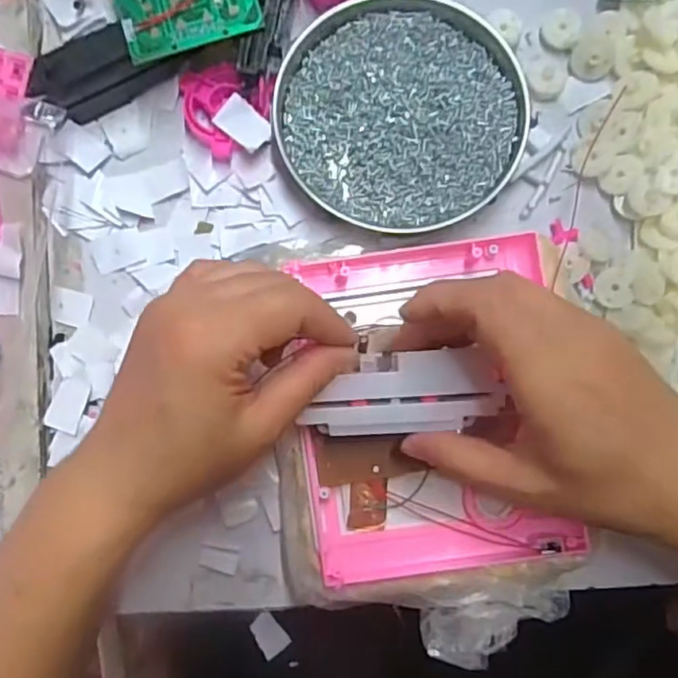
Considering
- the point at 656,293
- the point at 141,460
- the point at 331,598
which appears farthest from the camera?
the point at 656,293

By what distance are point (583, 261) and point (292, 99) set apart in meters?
0.19

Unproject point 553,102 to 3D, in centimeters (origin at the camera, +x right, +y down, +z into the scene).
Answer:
(12.5, -13.8, 37.8)

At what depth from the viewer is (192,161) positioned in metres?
0.36

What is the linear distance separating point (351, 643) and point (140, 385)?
27.5 centimetres

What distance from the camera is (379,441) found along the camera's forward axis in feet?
1.01

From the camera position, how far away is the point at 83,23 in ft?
1.21

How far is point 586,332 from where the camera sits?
24.5cm

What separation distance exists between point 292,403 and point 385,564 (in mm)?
115

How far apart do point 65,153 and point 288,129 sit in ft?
0.42

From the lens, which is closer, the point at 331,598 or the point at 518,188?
the point at 331,598

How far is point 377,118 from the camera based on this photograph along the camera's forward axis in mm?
365

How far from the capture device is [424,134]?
0.36 m

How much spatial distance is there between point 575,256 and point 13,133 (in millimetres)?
320

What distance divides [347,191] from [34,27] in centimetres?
20.9

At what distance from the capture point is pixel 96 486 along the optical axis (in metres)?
0.23

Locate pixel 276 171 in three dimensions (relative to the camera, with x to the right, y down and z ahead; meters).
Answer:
(-0.037, -0.095, 0.357)

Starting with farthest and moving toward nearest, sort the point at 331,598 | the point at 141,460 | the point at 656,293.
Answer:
the point at 656,293, the point at 331,598, the point at 141,460

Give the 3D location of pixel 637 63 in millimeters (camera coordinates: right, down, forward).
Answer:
(169, -156, 372)

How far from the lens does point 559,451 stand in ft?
0.77

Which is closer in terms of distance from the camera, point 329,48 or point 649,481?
point 649,481

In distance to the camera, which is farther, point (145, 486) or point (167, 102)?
point (167, 102)

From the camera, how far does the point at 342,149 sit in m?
0.36
